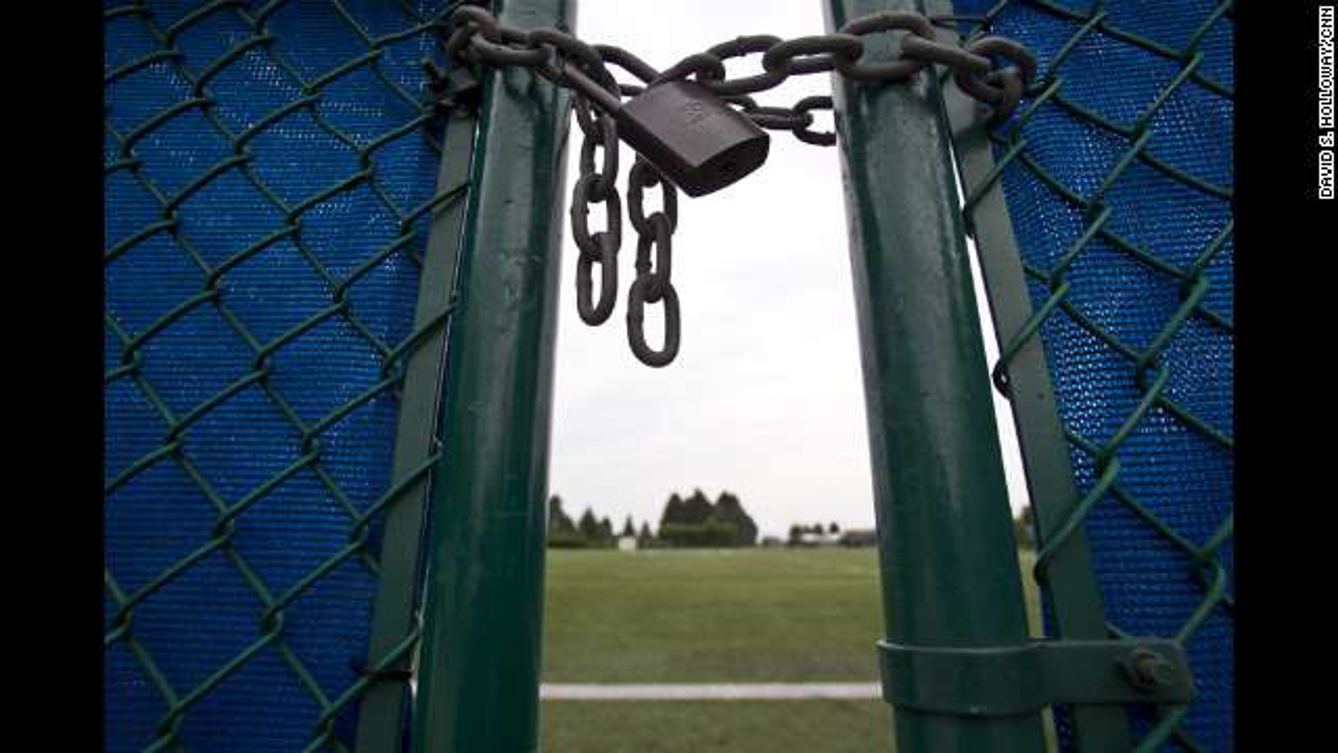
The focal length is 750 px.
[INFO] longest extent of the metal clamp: 0.11m
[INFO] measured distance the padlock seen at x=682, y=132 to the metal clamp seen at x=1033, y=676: 0.24m
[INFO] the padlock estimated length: 0.08m
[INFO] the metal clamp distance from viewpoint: 0.26m
